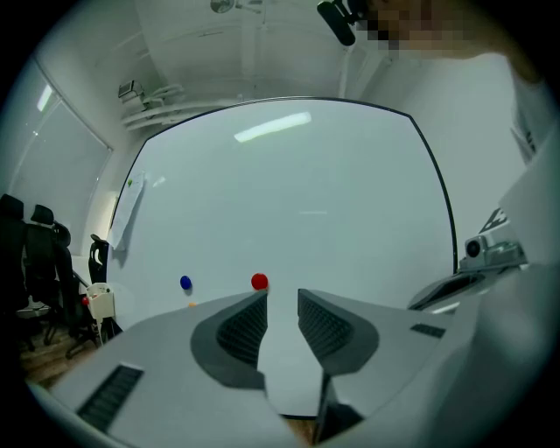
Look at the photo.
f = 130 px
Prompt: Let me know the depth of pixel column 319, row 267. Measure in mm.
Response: 217 mm

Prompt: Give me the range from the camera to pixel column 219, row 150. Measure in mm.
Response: 308 mm

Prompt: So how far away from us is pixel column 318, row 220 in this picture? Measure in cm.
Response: 23.6 cm

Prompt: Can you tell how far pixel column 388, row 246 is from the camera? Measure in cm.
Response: 20.9 cm

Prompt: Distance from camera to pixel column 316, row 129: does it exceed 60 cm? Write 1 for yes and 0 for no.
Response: 0

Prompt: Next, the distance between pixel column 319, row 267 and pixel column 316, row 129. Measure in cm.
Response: 32.4 cm

